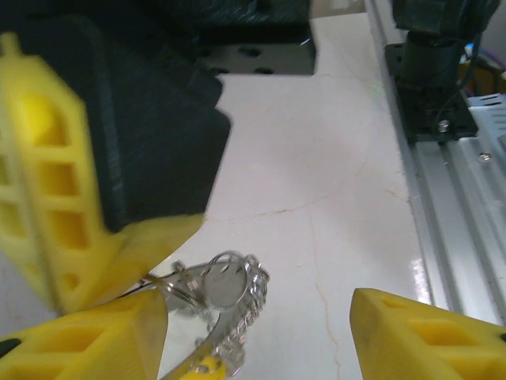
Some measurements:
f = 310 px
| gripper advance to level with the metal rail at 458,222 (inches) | 6 |
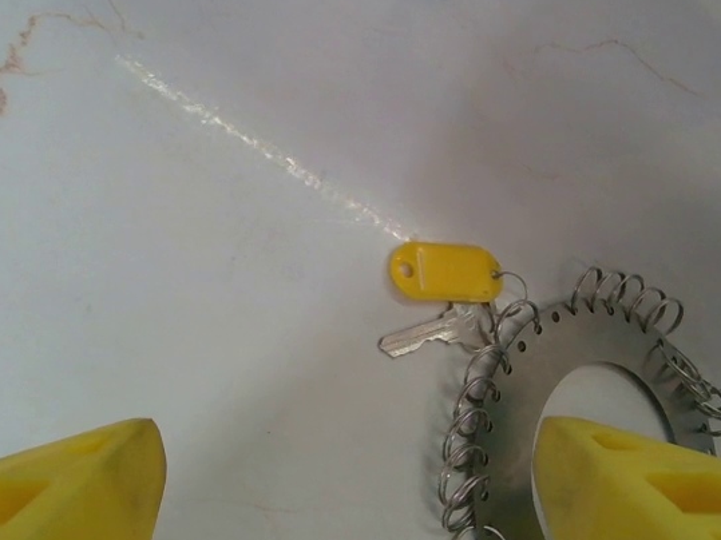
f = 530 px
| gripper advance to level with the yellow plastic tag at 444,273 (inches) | 4 |
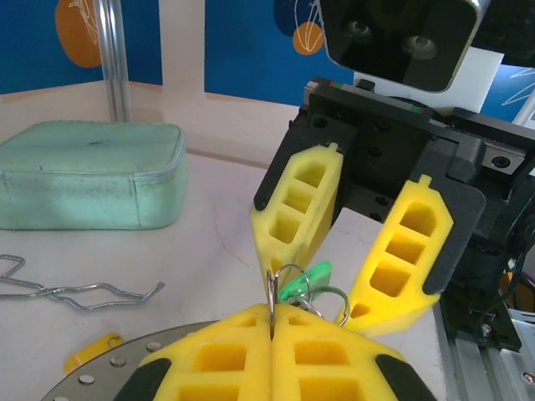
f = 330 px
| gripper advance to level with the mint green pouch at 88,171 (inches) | 13 |
